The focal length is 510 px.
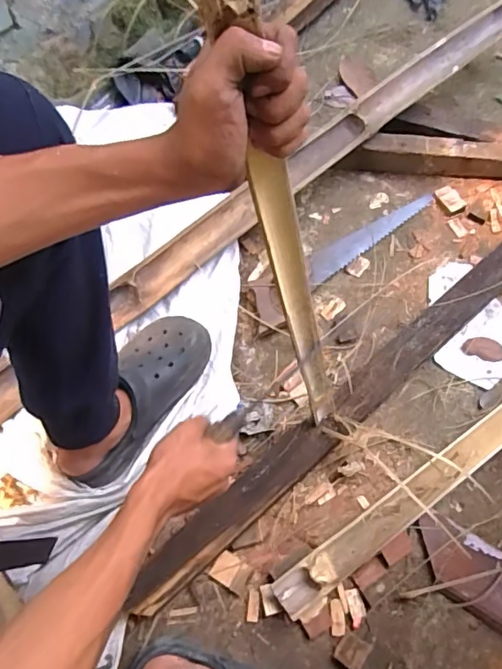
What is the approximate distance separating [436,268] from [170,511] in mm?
636

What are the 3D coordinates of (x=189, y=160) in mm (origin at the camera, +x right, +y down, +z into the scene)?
(-34, -110, 327)

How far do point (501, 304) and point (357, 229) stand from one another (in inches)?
11.48

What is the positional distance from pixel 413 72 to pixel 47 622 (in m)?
1.00

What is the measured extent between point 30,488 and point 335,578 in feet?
1.44

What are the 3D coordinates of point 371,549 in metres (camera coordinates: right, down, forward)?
(0.169, 0.288, 0.669)

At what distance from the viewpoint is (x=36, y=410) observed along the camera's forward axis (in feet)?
1.96

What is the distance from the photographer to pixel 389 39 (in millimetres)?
1149

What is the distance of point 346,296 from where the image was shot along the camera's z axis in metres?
0.86

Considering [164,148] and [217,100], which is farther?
[164,148]

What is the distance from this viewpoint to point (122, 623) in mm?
707

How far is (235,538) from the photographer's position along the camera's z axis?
725mm

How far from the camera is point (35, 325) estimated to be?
0.49 m

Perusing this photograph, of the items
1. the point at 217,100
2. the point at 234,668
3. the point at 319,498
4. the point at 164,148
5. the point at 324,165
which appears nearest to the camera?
the point at 217,100

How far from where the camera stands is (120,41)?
105.5 centimetres

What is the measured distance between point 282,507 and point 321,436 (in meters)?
0.12

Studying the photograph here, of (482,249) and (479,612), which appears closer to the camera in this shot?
(479,612)

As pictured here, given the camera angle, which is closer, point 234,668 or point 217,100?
point 217,100

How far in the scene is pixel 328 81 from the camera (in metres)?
1.08

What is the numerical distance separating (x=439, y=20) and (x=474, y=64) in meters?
0.16

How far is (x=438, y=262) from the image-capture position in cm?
88.7

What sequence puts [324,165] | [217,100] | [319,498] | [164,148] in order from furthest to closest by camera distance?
1. [324,165]
2. [319,498]
3. [164,148]
4. [217,100]

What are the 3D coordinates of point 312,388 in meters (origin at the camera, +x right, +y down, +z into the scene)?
(0.087, 0.070, 0.655)
